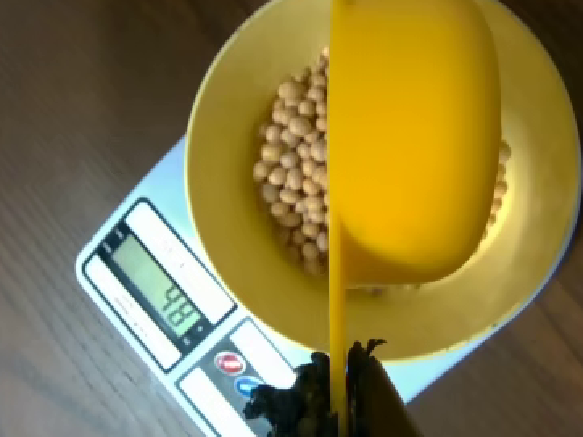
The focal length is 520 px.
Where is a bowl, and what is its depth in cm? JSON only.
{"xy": [429, 320], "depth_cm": 17.1}
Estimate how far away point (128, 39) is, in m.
0.258
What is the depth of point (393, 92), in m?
0.090
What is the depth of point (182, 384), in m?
0.247
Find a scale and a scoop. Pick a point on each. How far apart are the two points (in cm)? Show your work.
Scale: pixel (213, 353), depth ≈ 24.0 cm
Scoop: pixel (414, 107), depth ≈ 9.0 cm
Difference in the image plane ≈ 10.6 cm
Depth difference = 24.0 − 9.0 = 15.0 cm
Total distance = √(difference in the image plane² + depth difference²) = √(10.6² + 15.0²) = 18.4 cm
